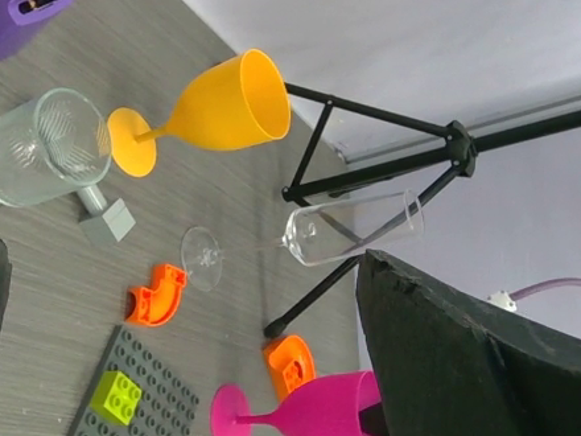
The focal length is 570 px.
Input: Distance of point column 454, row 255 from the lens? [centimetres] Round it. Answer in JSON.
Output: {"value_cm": 101}
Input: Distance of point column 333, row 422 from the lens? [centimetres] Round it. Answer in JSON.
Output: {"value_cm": 54}
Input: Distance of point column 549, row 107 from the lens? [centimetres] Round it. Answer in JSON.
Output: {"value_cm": 102}
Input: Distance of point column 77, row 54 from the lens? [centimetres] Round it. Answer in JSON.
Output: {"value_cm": 53}
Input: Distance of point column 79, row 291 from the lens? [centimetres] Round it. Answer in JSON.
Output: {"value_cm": 48}
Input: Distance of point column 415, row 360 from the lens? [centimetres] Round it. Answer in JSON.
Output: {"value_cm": 12}
